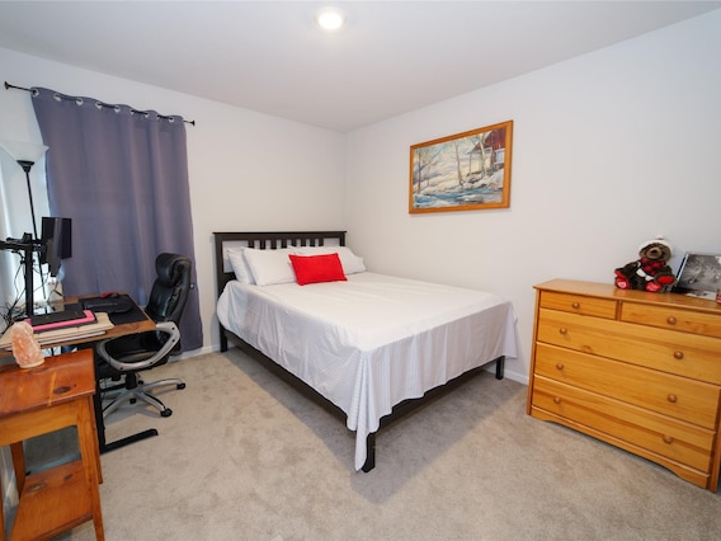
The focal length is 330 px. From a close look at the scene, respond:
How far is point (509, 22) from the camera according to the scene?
1890 mm

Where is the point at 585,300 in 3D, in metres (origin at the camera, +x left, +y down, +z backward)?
(-1.31, 0.17, -1.95)

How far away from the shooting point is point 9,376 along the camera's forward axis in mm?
1199

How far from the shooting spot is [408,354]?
1.80 meters

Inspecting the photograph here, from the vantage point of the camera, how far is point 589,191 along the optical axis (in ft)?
7.57

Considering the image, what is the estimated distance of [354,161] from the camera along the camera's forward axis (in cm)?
400

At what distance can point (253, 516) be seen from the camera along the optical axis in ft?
4.69

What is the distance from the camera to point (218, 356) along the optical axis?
313 cm

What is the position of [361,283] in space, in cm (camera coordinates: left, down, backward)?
(0, 12, -301)

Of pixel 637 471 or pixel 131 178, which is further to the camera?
pixel 131 178

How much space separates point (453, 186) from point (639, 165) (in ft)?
4.18

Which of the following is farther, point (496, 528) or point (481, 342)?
point (481, 342)

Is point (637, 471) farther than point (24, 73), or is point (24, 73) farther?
point (24, 73)

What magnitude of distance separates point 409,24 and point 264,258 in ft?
6.84

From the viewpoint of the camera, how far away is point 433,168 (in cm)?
314

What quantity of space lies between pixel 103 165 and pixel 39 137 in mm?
390

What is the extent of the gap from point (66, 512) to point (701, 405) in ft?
9.29

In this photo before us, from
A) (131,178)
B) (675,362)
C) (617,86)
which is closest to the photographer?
(675,362)

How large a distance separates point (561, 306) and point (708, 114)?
1306 mm

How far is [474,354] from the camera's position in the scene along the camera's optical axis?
2326 mm

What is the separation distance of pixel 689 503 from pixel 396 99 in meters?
3.24

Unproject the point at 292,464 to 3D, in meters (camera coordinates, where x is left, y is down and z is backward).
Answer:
(0.37, 1.05, -1.75)

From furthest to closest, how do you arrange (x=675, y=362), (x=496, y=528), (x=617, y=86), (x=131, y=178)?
(x=131, y=178) → (x=617, y=86) → (x=675, y=362) → (x=496, y=528)
